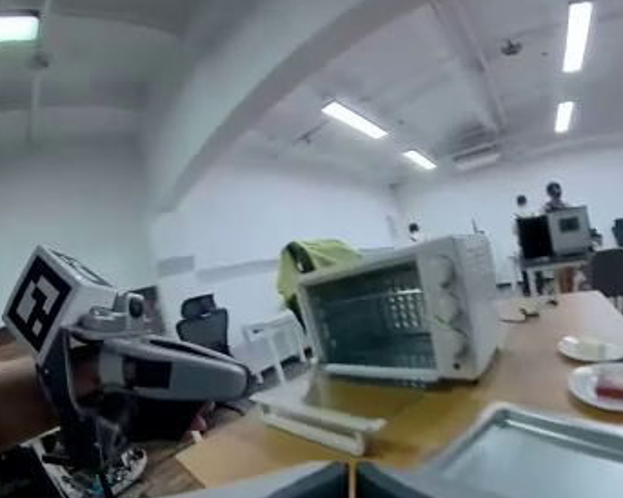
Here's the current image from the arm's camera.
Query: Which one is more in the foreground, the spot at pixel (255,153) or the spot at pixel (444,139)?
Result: spot at pixel (255,153)
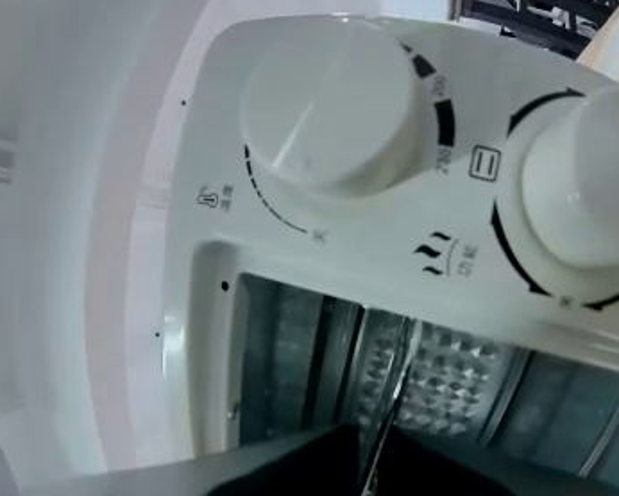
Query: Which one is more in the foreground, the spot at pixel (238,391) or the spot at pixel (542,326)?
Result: spot at pixel (542,326)
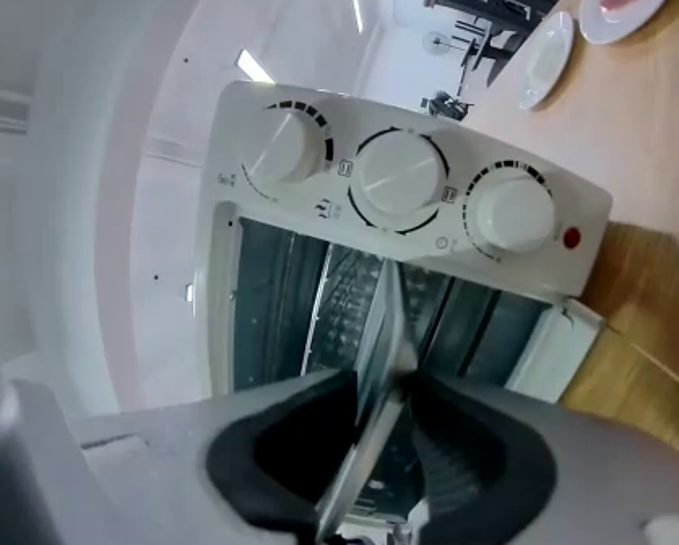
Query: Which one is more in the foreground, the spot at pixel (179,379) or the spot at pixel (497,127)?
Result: spot at pixel (497,127)
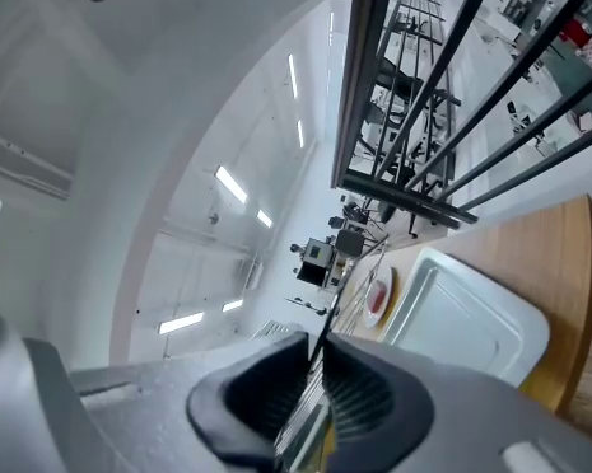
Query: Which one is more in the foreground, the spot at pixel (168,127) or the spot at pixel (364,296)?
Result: spot at pixel (364,296)
